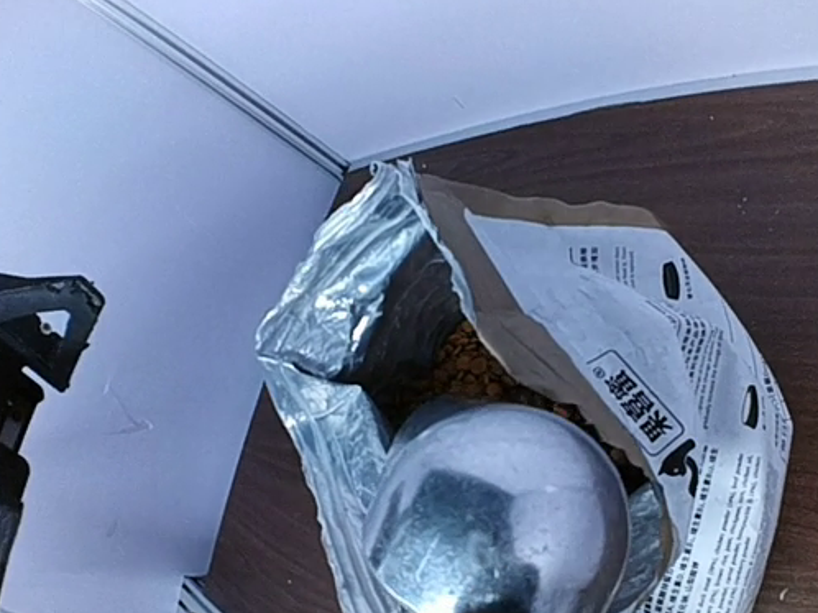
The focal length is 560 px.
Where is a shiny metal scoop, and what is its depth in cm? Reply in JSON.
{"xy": [498, 506], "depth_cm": 10.0}
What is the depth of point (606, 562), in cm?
10.2
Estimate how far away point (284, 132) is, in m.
0.821
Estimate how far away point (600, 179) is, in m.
0.543
